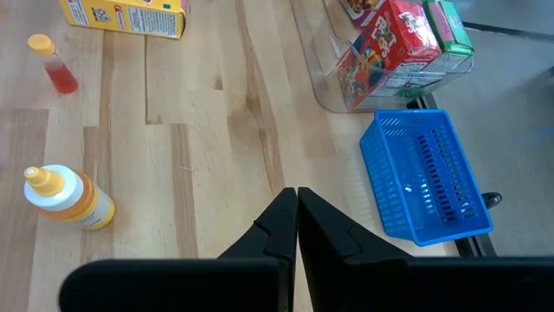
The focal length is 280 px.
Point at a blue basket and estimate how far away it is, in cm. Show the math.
Position in the image: (434, 212)
Opposite edges: (373, 188), (466, 162)
Apparent size = √((466 - 373)² + (188 - 162)²) = 97 px
True size ≈ 11.6 cm
Distance = focal length · true size / apparent size = 280 · 11.6 / 97 = 33.5 cm
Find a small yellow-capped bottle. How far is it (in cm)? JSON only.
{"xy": [67, 198], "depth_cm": 17.7}
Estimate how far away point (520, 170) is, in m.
1.494
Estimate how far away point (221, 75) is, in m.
0.349
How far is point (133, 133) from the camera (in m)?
0.293
